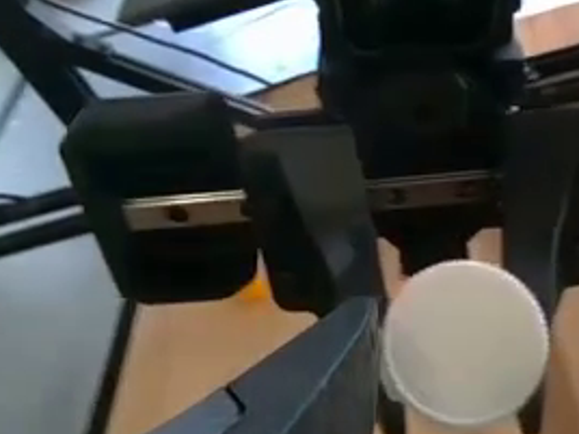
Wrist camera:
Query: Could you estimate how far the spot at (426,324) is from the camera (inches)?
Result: Around 4.5 in
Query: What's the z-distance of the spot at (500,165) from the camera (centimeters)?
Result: Around 18.1 cm
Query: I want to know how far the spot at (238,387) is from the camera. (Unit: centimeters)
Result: Around 7.7 cm
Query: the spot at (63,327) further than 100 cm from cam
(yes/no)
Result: Yes
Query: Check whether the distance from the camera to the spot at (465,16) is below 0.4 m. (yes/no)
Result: Yes
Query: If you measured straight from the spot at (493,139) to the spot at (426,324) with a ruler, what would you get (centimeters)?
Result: Around 8.9 cm
